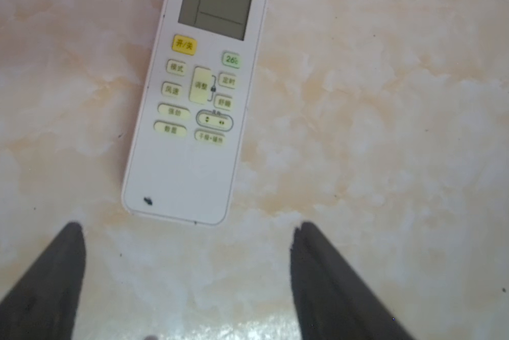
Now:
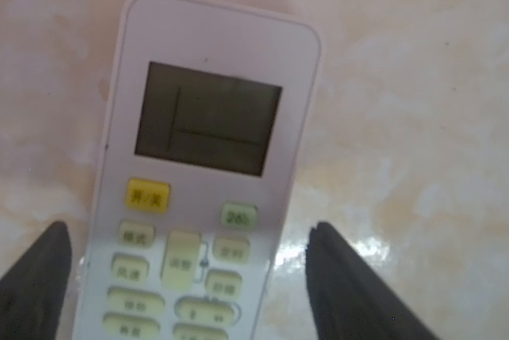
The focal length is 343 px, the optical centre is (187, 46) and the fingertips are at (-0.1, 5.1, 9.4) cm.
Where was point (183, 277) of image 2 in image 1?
[202, 94]
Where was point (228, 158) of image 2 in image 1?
[226, 30]
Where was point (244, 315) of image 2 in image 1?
[234, 125]
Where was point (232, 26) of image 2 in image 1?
out of view
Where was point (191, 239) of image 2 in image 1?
[206, 72]
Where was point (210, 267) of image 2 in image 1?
[216, 92]
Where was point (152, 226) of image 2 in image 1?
[185, 63]
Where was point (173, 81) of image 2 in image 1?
out of view
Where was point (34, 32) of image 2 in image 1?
out of view
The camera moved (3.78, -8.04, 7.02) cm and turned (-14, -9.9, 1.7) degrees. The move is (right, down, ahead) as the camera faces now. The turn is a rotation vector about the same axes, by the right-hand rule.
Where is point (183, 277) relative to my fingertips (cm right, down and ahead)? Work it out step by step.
Same point in image 1: (202, 94)
Lens distortion: small
Corrected for the turn = (202, 94) rotated by (14, 9.9, -1.7) degrees = (263, 8)
Shift in y = 8 - 277 = -269 px
Pixels from centre = 8 - 46 = -38 px
Depth = (focal length · move down - pixels from centre · move ahead) / shift = (343 · (-8.04) - (-38) · 7.02) / (-269) = (-2757.72 - (-266.76)) / (-269) = -2490.96 / (-269) = 9.3 cm
Right of the camera ≈ -0.1 cm
Down from the camera ≈ 5.8 cm
From the fingertips = (right, down, depth) - fingertips = (-0.1, 5.8, 9.3) - (-0.1, 5.1, 9.4) = (0.0, 0.7, -0.1) cm
Would the fingertips close on that exact spot? yes
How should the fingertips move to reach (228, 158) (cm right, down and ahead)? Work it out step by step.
Same point in image 1: (226, 30)
Lens distortion: small
Corrected for the turn = (226, 30) rotated by (14, 9.9, -1.7) degrees = (289, -61)
Shift in y = -61 - 158 = -219 px
Pixels from centre = -61 - 46 = -107 px
Depth = (focal length · move down - pixels from centre · move ahead) / shift = (343 · (-8.04) - (-107) · 7.02) / (-219) = (-2757.72 - (-751.14)) / (-219) = -2006.58 / (-219) = 9.2 cm
Right of the camera ≈ 1.1 cm
Down from the camera ≈ 2.8 cm
From the fingertips = (right, down, depth) - fingertips = (1.1, 2.8, 9.2) - (-0.1, 5.1, 9.4) = (1.2, -2.3, -0.2) cm
Would the fingertips close on that exact spot? no
